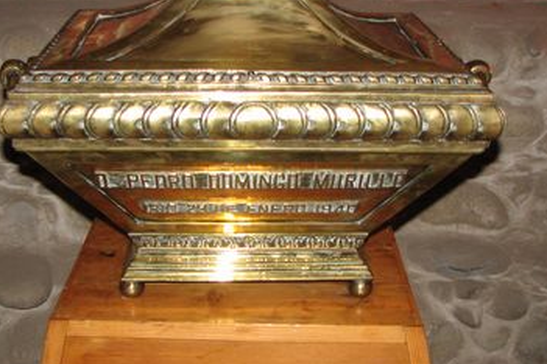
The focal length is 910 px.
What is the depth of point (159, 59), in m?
1.092
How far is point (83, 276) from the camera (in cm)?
132.8
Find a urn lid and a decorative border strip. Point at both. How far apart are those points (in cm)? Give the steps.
Urn lid: at (245, 28), depth ~ 113.7 cm
Decorative border strip: at (250, 120), depth ~ 105.1 cm
Difference across the image ~ 12.2 cm
Depth difference = 113.7 - 105.1 = 8.6 cm
Total distance = sqrt(difference across the image**2 + depth difference**2) = sqrt(12.2**2 + 8.6**2) = 14.9 cm
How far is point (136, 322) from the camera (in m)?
1.236
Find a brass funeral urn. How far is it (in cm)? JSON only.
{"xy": [245, 117], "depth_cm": 105.0}
